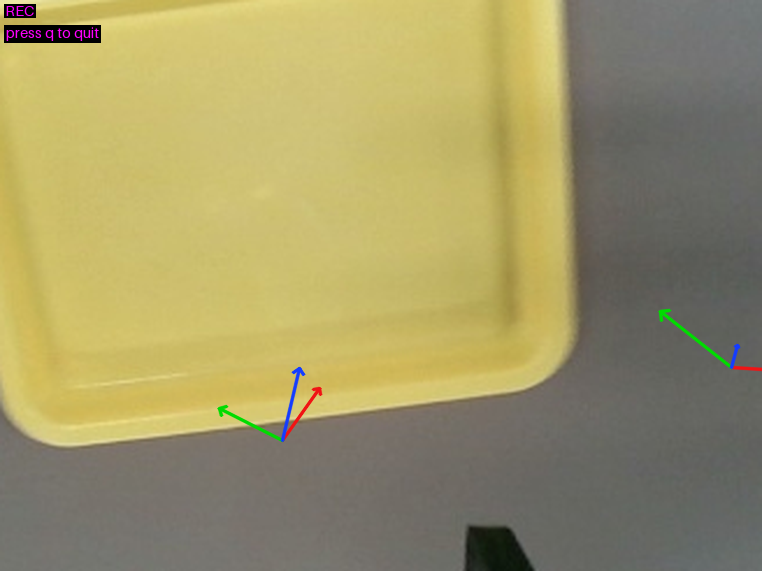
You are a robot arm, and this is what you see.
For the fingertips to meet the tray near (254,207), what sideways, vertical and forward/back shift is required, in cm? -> right 0.5 cm, then up 2.5 cm, then forward 36.2 cm
